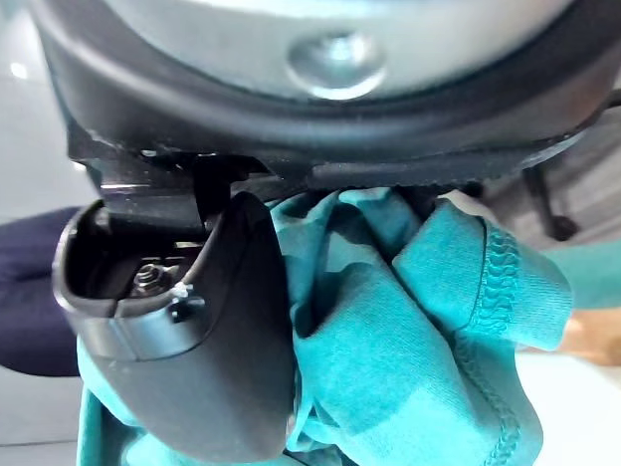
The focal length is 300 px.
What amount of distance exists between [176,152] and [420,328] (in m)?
0.067

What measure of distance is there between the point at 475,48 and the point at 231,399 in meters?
0.076

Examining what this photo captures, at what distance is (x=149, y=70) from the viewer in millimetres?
45

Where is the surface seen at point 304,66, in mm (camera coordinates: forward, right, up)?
(44, -1, 24)

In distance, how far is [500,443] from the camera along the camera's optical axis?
0.235 ft

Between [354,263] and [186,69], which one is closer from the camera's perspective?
[186,69]

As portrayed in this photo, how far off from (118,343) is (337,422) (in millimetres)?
57

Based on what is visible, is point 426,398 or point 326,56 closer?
point 326,56

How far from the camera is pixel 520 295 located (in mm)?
78

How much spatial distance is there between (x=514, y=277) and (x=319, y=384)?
0.058 metres

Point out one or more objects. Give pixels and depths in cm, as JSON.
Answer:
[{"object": "teal cloth", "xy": [417, 346], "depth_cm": 7.1}]

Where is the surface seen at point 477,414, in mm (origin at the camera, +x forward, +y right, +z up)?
(72, 41, -45)

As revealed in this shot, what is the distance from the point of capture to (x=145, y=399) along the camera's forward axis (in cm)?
6.0

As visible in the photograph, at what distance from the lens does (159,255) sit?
6.1cm

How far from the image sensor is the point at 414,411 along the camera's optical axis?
69 millimetres

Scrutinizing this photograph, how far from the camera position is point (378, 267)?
7.9cm

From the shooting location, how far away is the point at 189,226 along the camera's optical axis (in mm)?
60

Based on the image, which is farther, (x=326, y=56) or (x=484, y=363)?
(x=484, y=363)
